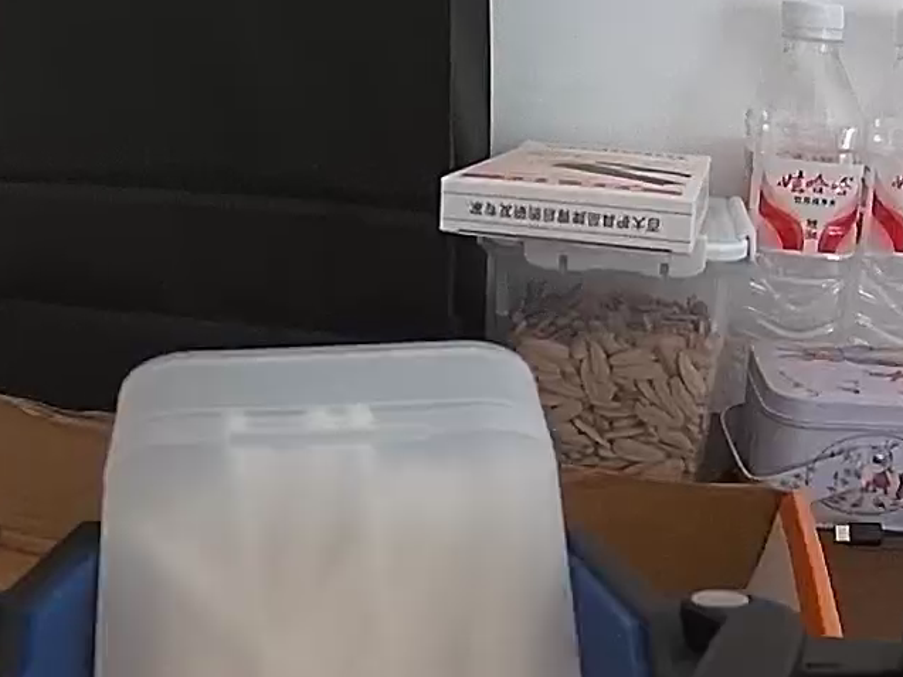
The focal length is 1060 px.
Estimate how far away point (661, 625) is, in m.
0.100
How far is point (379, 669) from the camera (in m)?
0.115
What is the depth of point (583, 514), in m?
0.335
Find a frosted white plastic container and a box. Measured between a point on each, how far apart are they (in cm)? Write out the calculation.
Frosted white plastic container: at (336, 579), depth ≈ 12.0 cm
Box: at (811, 551), depth ≈ 27.5 cm
Difference in the image plane ≈ 14.2 cm
Depth difference = 27.5 - 12.0 = 15.5 cm
Total distance = sqrt(difference in the image plane^2 + depth difference^2) = sqrt(14.2^2 + 15.5^2) = 21.0 cm
